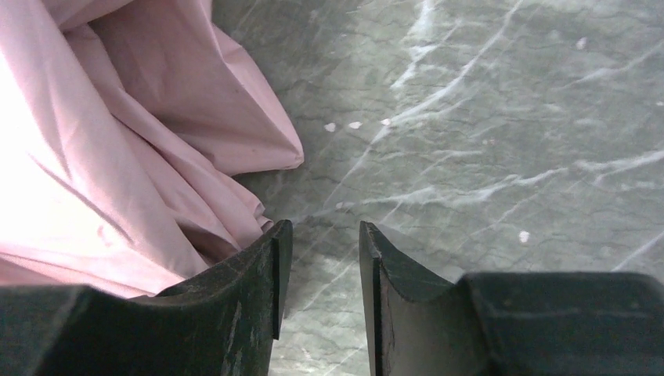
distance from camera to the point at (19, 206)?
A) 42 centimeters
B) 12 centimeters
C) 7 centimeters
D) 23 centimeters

B) 12 centimeters

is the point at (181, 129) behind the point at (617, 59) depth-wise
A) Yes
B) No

A) Yes

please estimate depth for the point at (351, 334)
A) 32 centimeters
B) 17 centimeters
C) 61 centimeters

B) 17 centimeters

